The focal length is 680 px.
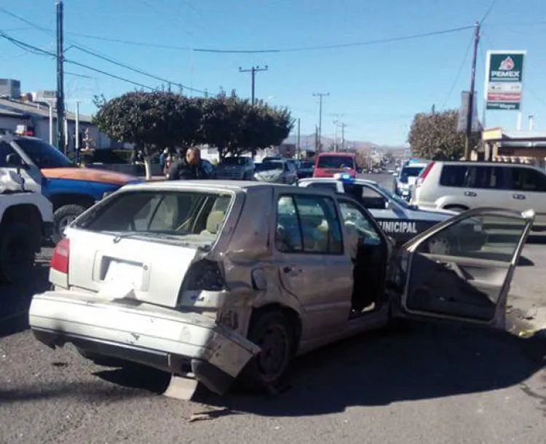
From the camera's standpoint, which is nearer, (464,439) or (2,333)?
(464,439)

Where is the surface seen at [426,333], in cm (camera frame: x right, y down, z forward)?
(167, 120, 732)

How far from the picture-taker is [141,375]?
5.54 metres

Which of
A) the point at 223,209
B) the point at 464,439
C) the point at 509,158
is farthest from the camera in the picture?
the point at 509,158

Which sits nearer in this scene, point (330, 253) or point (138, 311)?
point (138, 311)

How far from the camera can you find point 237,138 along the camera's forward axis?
1876 inches

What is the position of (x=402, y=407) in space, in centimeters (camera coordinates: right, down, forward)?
(96, 138, 502)

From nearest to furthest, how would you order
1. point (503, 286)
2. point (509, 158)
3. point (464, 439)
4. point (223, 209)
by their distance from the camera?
point (464, 439) → point (223, 209) → point (503, 286) → point (509, 158)

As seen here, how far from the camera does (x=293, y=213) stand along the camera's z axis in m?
5.56

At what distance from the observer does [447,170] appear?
652 inches

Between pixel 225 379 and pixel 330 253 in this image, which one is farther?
pixel 330 253

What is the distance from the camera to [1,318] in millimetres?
7195

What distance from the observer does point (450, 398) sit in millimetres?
5258

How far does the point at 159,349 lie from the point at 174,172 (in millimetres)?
6180

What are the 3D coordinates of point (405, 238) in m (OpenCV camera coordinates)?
(2.31, 0.29, 11.79)

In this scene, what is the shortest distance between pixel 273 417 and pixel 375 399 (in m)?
0.90

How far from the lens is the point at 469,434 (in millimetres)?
4543

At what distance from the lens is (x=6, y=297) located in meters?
8.20

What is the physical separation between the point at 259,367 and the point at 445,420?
1.39m

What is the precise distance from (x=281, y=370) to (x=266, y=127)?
1872 inches

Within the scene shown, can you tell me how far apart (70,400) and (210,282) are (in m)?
1.41

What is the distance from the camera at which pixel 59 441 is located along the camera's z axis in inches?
166

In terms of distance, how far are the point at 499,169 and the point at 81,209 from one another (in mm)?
9988
